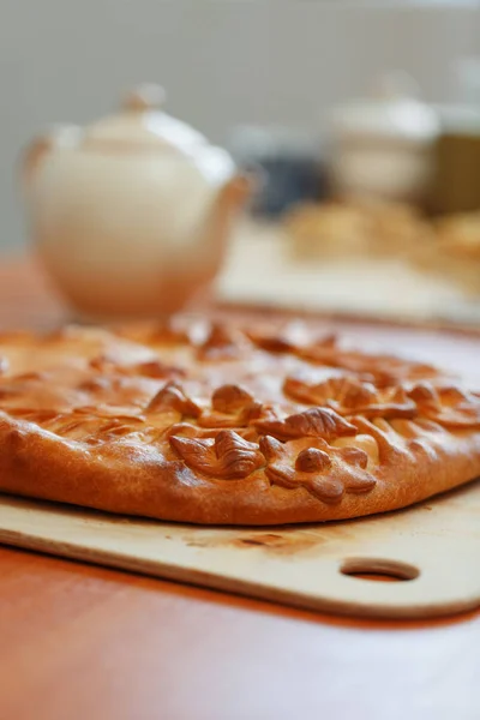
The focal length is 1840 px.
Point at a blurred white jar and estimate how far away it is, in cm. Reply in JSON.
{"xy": [384, 143], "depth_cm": 215.7}
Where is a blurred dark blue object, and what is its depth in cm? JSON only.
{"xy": [280, 168], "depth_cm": 226.8}
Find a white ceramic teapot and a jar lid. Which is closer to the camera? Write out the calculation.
White ceramic teapot: pixel (131, 210), depth ≈ 152.5 cm
Jar lid: pixel (388, 114), depth ≈ 215.6 cm
Comparison: 152.5 < 215.6
Answer: white ceramic teapot
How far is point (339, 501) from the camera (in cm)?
114.7
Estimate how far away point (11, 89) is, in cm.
252.3
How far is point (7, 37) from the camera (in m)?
2.49
